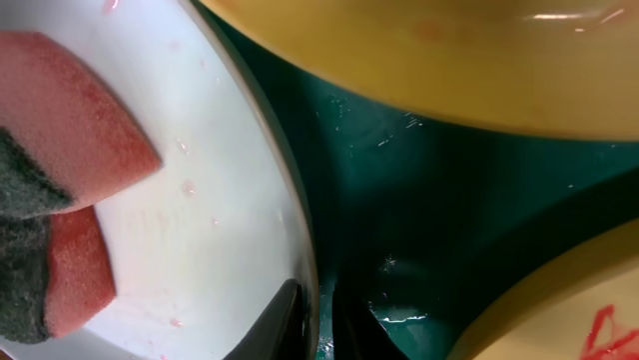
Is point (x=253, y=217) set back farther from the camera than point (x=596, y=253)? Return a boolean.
true

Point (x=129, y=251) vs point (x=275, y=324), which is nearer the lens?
point (x=275, y=324)

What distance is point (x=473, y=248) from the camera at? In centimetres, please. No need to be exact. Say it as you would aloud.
eight centimetres

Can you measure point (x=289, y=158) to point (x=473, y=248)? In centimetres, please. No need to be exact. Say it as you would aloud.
five centimetres

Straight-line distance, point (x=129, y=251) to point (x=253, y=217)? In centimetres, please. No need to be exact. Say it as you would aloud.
six centimetres

